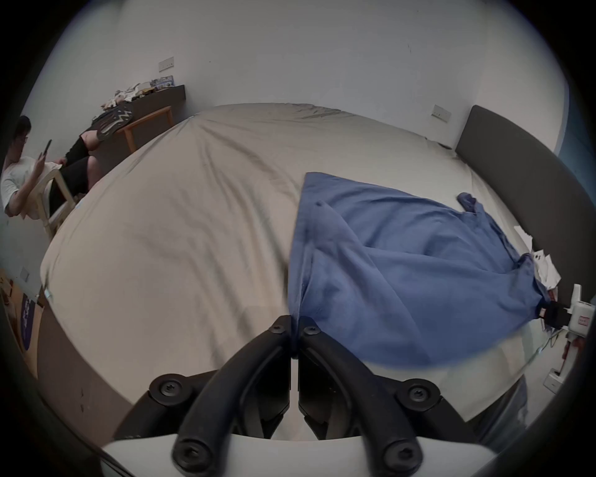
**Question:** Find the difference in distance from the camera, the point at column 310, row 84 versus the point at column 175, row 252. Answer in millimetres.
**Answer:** Approximately 683 mm.

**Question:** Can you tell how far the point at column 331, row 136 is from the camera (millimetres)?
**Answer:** About 573 mm from the camera.

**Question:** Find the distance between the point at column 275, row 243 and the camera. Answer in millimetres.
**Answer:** Maybe 243 mm.

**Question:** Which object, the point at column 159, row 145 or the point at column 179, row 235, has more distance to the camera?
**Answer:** I think the point at column 159, row 145.

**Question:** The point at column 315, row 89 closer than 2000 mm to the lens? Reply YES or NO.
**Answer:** YES.

